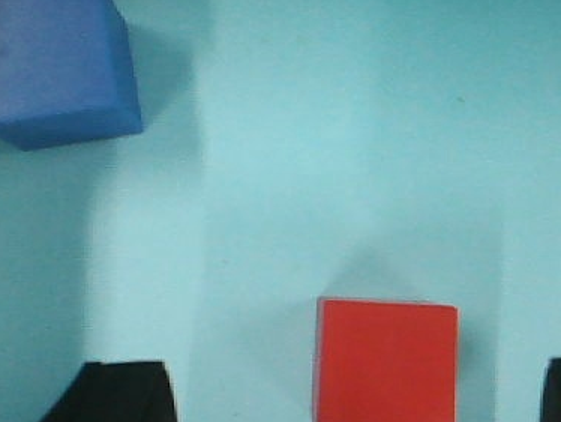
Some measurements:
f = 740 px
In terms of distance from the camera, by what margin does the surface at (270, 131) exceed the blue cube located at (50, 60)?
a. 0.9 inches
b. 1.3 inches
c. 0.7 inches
b
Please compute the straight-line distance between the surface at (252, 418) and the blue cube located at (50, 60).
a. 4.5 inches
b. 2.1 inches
a
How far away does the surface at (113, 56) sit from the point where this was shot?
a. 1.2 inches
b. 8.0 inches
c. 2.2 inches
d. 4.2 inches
b
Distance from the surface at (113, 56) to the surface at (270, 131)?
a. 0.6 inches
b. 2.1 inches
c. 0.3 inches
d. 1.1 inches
b
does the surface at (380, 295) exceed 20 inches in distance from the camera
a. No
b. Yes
a
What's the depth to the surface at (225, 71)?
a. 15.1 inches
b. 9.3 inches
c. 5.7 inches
b
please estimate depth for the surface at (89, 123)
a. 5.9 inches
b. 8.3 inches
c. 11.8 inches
b
